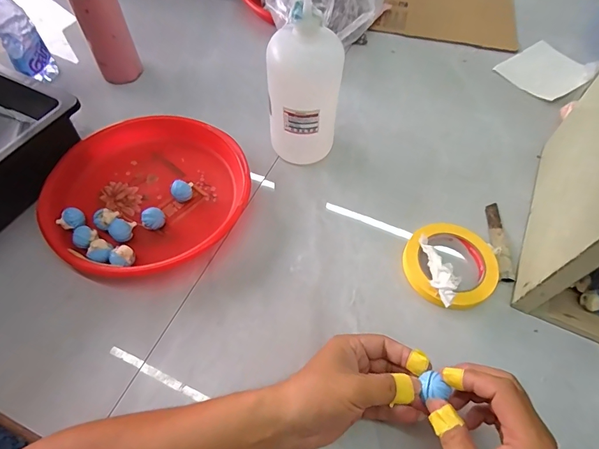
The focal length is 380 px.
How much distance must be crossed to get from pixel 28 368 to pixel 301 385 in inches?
12.00

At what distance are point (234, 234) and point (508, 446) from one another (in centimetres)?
35.5

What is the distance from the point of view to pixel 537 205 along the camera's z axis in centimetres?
50.9

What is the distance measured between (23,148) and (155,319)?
0.833 feet

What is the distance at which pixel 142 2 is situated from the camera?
0.724 m

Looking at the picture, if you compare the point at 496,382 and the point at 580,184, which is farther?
the point at 580,184

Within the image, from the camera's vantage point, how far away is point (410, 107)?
2.063 feet

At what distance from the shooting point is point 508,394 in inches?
11.49

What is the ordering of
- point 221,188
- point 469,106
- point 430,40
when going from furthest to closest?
1. point 430,40
2. point 469,106
3. point 221,188

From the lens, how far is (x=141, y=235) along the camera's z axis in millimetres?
481

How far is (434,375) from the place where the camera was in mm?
336

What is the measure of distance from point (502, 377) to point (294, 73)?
37.5 centimetres

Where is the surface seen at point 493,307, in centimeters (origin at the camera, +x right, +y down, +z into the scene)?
(22.3, 9.6, 44.1)

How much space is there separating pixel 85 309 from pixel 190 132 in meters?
0.269

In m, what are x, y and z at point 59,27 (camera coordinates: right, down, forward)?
(-0.624, -0.512, 0.996)

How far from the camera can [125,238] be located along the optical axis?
1.549 feet

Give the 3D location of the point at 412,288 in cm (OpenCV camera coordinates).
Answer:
(13.4, 7.6, 45.3)

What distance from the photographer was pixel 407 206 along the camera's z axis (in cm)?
52.5

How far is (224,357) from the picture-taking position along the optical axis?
412 millimetres

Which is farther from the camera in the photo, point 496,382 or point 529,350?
point 529,350

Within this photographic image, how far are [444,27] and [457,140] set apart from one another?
1.008 ft

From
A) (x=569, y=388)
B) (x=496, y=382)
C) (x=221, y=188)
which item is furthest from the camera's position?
(x=221, y=188)

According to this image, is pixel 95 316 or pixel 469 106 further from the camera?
pixel 469 106
